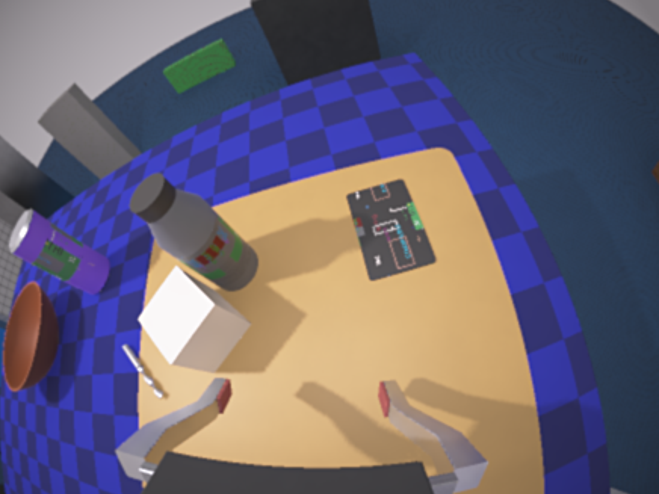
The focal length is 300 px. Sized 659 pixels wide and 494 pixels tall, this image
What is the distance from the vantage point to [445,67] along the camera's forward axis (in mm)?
1464

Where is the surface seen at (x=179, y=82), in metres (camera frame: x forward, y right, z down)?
(2.086, -1.254, -1.416)

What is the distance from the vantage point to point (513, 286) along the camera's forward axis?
19.5 centimetres

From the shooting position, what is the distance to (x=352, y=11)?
1135 millimetres

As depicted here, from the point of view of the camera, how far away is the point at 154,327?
0.19 metres

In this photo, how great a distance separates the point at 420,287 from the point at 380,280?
0.03 m

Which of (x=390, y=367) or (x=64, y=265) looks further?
(x=64, y=265)

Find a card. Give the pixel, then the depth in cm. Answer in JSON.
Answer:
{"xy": [389, 230], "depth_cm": 24.1}

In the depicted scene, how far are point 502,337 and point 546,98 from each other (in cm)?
168.9

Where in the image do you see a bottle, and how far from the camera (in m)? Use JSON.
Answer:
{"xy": [194, 233], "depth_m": 0.181}

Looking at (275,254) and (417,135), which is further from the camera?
(417,135)

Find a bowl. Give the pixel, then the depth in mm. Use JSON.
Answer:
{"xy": [24, 339], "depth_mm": 285}

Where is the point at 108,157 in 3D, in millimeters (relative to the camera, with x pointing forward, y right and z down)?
(1686, -1564, -655)

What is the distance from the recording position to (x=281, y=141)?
0.33 meters

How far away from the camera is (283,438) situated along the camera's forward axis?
18.5 centimetres

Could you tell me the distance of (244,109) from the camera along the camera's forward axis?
0.39 meters

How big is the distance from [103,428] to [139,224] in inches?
9.93

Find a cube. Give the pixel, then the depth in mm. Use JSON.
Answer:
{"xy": [192, 324], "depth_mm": 185}

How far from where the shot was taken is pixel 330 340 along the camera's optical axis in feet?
0.70

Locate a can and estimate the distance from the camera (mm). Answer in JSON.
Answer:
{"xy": [59, 253], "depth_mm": 236}

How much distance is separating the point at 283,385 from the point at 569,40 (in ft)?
9.28

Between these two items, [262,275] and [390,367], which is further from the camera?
[262,275]
